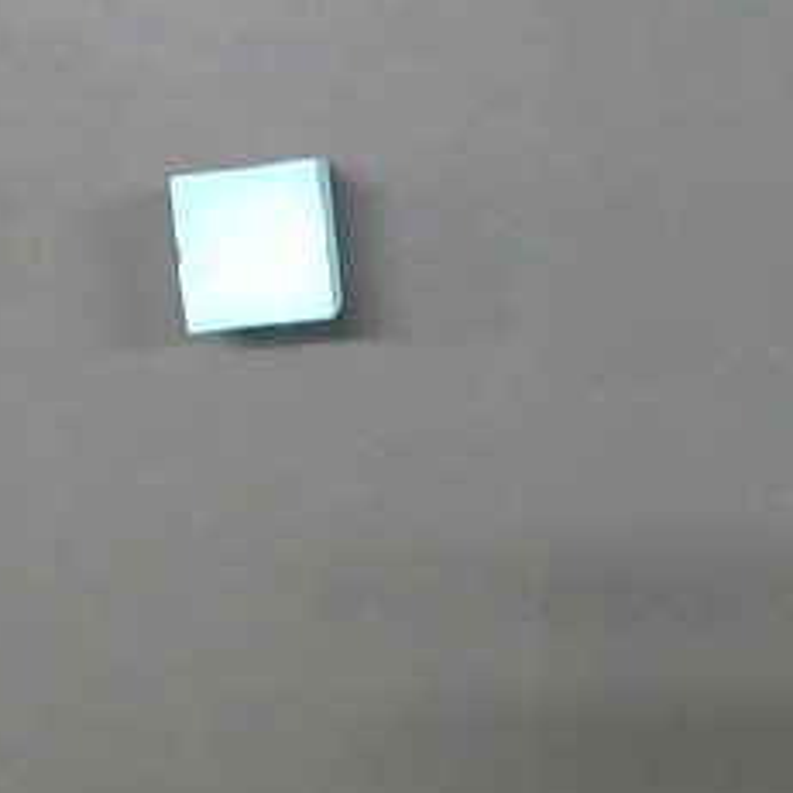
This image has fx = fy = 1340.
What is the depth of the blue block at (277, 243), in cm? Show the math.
True size ≈ 6.1 cm
Edges: (180, 254), (334, 238)
Size in the image = √((334 - 180)² + (254 - 238)²) = 155 px
Distance = focal length × true size / size in the image = 1340 × 6.1 / 155 = 52.7 cm
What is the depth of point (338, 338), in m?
0.583
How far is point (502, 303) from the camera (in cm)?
57.6
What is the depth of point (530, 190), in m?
0.566
